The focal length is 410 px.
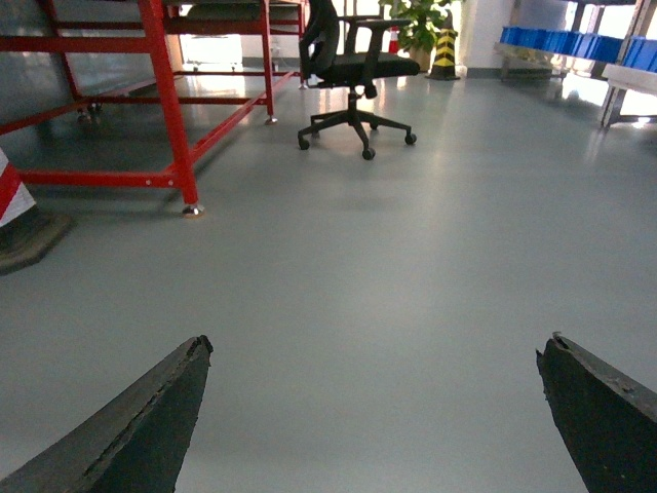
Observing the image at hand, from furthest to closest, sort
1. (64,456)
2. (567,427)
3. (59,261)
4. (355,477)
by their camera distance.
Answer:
(59,261)
(355,477)
(567,427)
(64,456)

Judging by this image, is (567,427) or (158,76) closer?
(567,427)

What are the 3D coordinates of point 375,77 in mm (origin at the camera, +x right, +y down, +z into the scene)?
(193, -861, 1979)

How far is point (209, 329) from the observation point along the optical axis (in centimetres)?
97.5

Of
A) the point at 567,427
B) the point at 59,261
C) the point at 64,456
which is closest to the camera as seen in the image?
the point at 64,456

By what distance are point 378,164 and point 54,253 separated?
1.36m

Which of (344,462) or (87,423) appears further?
(344,462)

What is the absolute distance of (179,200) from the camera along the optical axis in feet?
5.29

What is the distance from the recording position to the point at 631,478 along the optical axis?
73 millimetres

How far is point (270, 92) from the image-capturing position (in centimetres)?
258.7

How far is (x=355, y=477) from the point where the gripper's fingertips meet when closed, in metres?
0.67

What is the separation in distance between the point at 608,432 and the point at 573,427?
0.035ft

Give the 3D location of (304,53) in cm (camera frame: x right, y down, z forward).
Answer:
(-15.1, -99.1, 201.0)

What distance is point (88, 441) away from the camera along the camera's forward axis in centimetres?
6.8

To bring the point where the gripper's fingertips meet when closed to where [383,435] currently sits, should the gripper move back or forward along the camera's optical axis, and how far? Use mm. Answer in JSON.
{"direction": "forward", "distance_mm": 638}

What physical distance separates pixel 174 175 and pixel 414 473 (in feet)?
3.97

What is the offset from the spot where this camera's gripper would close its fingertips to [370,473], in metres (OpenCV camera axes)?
(0.049, 0.339, 0.578)

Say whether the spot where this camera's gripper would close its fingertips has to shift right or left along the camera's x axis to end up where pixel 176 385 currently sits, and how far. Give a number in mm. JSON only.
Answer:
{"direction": "left", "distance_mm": 42}

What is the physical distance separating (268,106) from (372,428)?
2287mm

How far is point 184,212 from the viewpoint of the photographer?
150.1 cm

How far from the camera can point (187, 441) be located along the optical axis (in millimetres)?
92

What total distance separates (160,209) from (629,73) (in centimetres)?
248.2

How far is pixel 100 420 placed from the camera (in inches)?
2.86

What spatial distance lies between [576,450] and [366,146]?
2019mm

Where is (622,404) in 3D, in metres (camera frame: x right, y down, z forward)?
(0.052, 0.027, 0.074)

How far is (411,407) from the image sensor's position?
791 mm
